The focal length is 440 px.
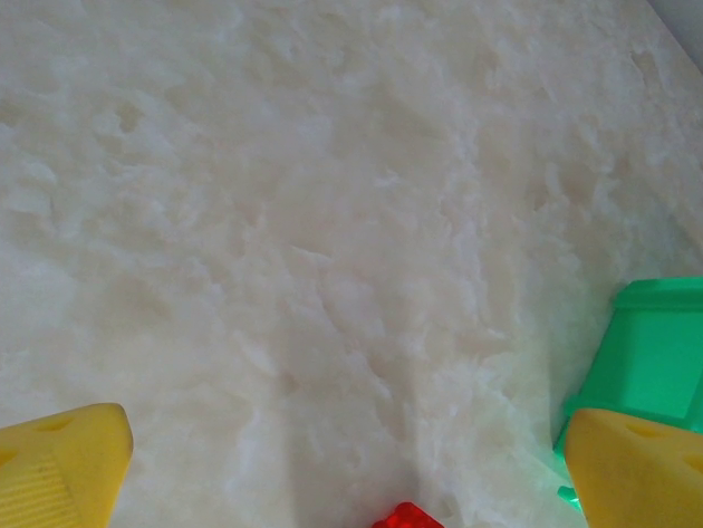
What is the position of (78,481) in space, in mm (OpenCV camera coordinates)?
(-49, 39, 76)

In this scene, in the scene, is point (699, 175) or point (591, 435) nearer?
point (591, 435)

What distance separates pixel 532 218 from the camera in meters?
0.302

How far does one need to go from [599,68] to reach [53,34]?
14.48 inches

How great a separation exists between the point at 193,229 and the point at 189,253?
12 mm

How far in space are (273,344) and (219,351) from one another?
1.05 inches

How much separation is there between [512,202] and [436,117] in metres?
0.077

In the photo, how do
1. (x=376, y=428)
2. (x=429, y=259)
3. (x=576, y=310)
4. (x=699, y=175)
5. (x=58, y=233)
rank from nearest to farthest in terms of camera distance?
(x=58, y=233), (x=376, y=428), (x=429, y=259), (x=576, y=310), (x=699, y=175)

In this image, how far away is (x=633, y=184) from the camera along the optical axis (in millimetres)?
352

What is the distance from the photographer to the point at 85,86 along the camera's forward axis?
195mm

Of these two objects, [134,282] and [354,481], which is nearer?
[134,282]

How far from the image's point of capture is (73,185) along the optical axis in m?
0.189

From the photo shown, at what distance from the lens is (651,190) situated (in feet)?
1.183

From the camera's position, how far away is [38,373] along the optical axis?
17.7cm

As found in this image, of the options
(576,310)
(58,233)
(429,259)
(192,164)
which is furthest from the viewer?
(576,310)

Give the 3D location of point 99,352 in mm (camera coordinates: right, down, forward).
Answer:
(-109, 38, 187)

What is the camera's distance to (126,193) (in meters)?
0.198

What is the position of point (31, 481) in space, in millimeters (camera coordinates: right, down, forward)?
(-49, 33, 65)

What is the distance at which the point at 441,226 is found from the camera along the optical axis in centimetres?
26.9

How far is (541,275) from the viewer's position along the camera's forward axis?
30.0 centimetres

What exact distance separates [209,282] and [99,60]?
113mm

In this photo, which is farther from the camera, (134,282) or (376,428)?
(376,428)

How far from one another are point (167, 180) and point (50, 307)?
0.245 feet
